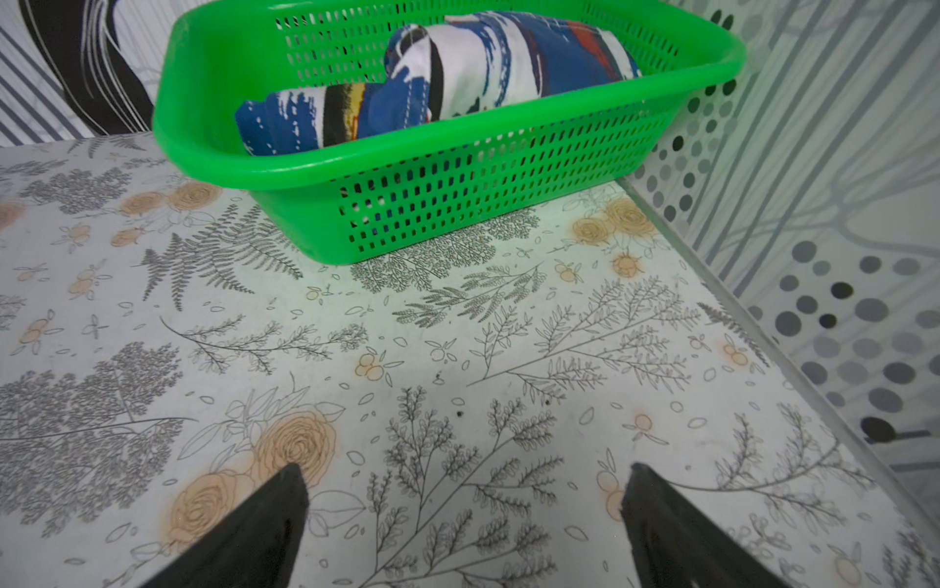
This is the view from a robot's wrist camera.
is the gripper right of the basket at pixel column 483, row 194 nope
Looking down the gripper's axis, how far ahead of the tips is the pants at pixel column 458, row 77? 152 millimetres
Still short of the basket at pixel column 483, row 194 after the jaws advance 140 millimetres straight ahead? yep
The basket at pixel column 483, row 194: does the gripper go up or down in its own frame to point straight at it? up
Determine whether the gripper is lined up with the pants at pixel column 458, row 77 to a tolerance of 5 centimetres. nope
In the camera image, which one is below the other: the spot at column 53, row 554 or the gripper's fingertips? the spot at column 53, row 554
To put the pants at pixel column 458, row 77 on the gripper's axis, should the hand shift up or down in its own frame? up
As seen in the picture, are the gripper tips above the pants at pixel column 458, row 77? nope
